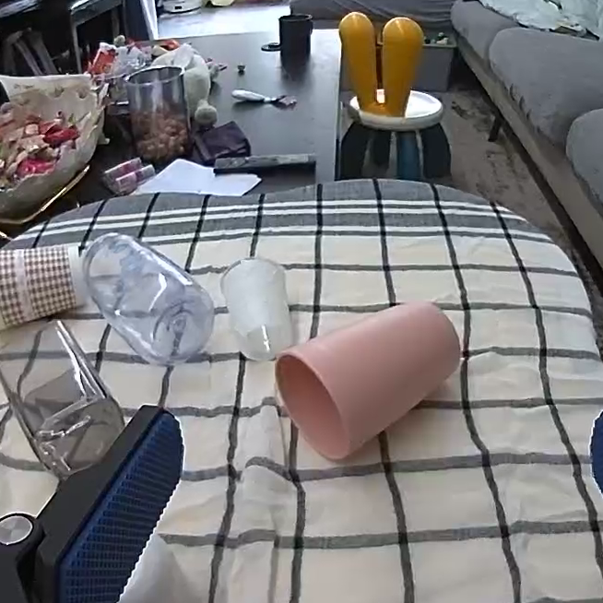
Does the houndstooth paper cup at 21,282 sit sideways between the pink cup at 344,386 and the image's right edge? no
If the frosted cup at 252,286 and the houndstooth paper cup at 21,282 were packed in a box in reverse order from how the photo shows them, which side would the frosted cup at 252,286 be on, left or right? left
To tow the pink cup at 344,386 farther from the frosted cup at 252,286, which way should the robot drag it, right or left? right
